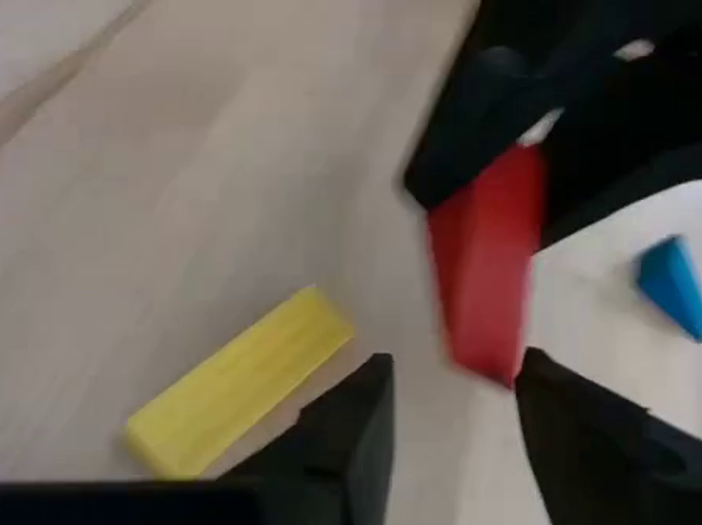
[INFO] the yellow block @ (196, 419) width (real): 0.9 inches
[INFO] the yellow block @ (196, 419) to the red block @ (485, 225) straight line: 3.8 inches
[INFO] sensor-to-yellow block @ (196, 419) distance: 5.7 inches
[INFO] closest to lens, the red block @ (485, 225) or the blue block @ (669, 282): The red block
